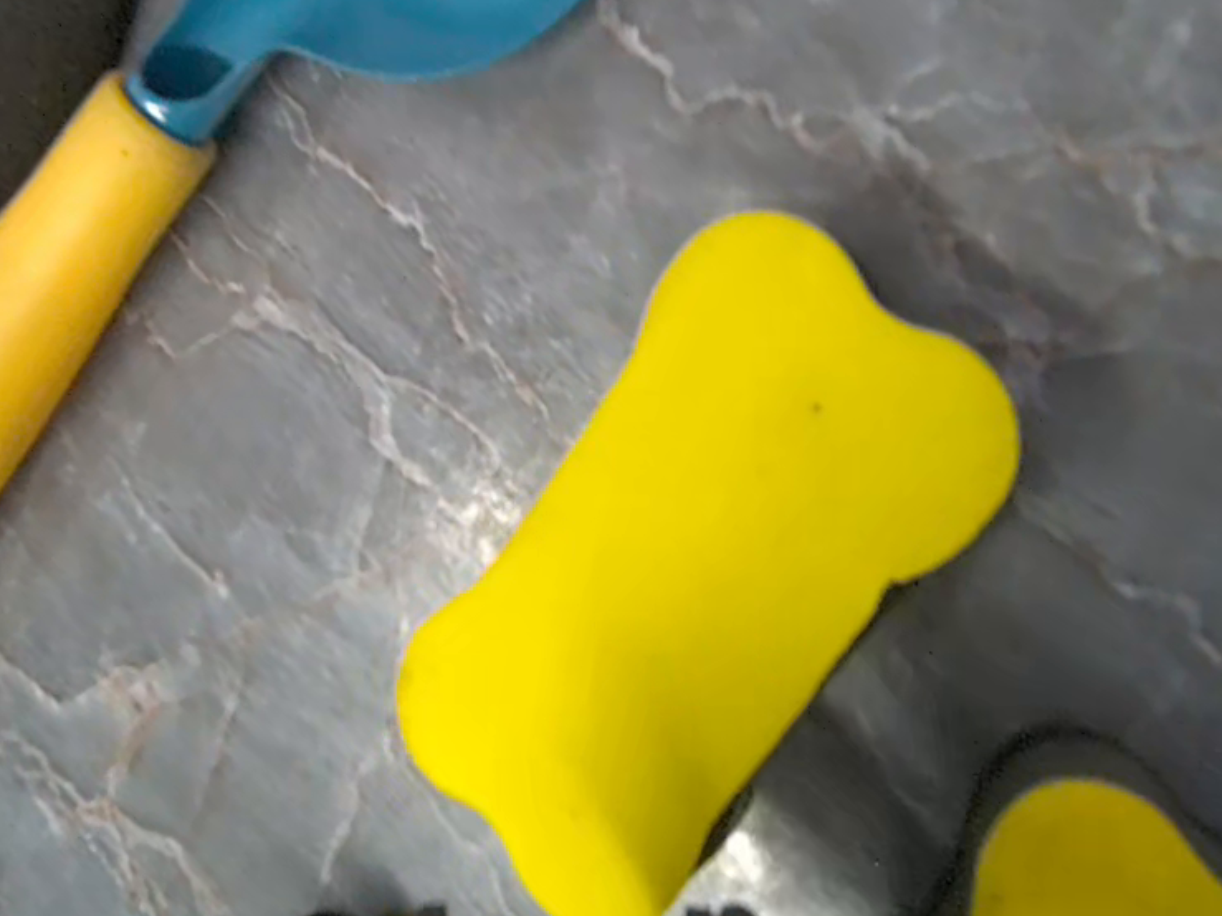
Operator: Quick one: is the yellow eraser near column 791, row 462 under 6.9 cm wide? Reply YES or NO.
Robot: YES.
